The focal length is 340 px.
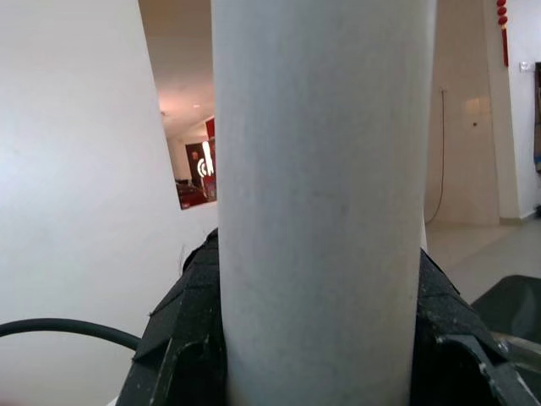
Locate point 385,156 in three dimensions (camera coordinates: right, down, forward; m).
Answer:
(0.019, -0.007, 0.057)

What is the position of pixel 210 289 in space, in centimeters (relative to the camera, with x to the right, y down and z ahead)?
(-1.2, 1.8, 6.7)

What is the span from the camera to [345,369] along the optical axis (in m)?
0.055

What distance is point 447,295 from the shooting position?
0.066m

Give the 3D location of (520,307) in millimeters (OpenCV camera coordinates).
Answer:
(383, 168, 518)

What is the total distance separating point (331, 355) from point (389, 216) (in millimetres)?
24

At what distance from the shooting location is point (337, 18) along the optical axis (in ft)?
0.168

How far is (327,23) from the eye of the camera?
0.051 m

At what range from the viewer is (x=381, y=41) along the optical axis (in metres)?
0.053

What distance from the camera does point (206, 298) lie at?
65 mm

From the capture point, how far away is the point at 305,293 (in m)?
0.053

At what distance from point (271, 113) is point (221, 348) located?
42 millimetres

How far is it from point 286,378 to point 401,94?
0.166ft

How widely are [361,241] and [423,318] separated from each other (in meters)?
0.020

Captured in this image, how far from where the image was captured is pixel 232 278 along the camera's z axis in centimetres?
5.8

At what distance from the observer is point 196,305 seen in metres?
0.064

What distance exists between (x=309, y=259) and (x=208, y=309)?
0.023 metres
